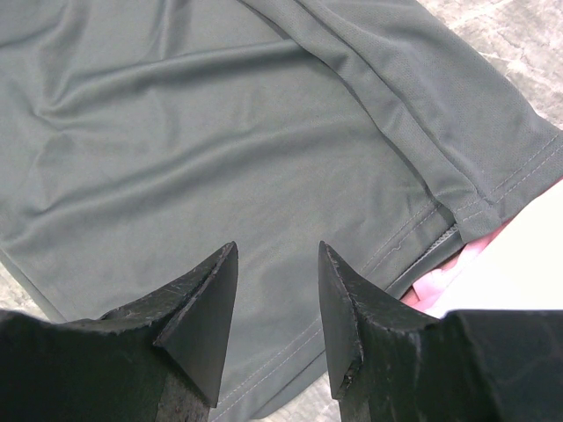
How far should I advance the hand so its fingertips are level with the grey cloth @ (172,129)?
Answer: 5 inches
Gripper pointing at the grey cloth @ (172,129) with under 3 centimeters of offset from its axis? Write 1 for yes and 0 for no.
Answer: 0
